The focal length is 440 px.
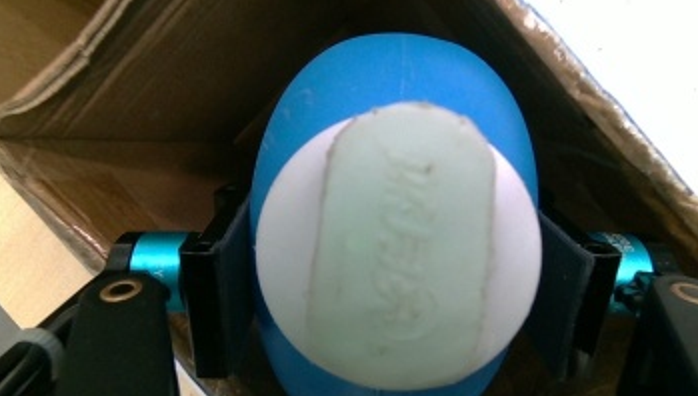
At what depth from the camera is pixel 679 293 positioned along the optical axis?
6.9 cm

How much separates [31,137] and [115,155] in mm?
30

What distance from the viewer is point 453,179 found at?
0.064 metres

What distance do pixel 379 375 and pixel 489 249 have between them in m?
0.026

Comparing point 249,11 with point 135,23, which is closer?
point 135,23

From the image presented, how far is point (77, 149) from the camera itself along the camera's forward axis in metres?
0.109

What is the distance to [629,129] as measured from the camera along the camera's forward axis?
0.081 meters

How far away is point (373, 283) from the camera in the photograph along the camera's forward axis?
0.066 m

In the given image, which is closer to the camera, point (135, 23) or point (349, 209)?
point (349, 209)

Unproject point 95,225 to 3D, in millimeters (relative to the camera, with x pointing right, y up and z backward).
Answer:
(-46, -5, -77)

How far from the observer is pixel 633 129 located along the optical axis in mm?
81

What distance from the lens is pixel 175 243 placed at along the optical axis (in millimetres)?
79

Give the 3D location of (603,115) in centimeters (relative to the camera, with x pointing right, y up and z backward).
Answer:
(4.8, 1.6, -8.2)

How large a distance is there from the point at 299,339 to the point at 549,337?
51 mm

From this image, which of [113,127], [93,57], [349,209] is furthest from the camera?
[113,127]

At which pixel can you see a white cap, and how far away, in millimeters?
(397, 247), 65 millimeters

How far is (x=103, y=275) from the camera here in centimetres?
7.1

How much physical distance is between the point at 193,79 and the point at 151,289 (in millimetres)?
91
